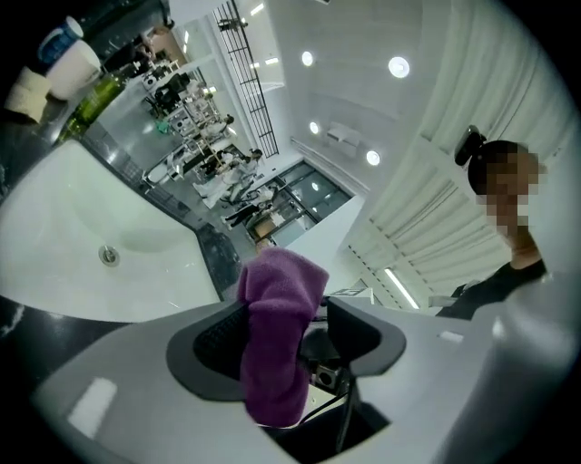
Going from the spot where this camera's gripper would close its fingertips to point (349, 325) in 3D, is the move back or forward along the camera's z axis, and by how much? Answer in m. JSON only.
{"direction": "back", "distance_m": 0.033}

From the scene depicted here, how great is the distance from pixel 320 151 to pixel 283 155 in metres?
1.842

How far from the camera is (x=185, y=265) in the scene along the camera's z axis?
287 millimetres

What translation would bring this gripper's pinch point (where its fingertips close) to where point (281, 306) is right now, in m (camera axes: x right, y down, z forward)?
(-0.013, -0.002, -0.021)

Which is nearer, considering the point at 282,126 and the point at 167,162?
the point at 167,162

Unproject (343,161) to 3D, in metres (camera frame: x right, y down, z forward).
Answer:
(2.318, -3.024, 5.212)

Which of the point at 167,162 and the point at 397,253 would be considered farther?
the point at 397,253

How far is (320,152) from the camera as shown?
580.0 cm

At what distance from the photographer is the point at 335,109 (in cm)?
379.1

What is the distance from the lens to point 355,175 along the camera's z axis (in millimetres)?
5158

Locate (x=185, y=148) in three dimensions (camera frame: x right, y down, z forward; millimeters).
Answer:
(-262, -217, 268)

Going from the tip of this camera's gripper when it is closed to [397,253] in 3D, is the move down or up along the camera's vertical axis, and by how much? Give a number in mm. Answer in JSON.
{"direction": "down", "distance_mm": 350}

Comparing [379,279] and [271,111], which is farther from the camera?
[271,111]

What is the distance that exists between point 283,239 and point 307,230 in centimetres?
94.6

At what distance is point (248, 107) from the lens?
12.915 ft

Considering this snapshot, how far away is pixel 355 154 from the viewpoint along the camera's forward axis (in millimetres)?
4526

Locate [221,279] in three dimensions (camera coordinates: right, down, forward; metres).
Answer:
(-0.204, 0.143, 0.386)

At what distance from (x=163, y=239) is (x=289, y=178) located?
6396mm

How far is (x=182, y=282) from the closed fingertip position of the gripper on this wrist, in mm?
274

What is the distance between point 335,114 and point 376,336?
6101 mm

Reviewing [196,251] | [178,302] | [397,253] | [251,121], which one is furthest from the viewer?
[251,121]

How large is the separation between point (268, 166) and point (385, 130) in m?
4.999

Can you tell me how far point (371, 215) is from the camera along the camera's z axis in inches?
93.15

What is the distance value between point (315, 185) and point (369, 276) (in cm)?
426.7

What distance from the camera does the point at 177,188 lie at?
1.668m

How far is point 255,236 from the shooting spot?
515.4 cm

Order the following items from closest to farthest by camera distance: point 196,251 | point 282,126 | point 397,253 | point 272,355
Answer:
point 272,355
point 196,251
point 397,253
point 282,126
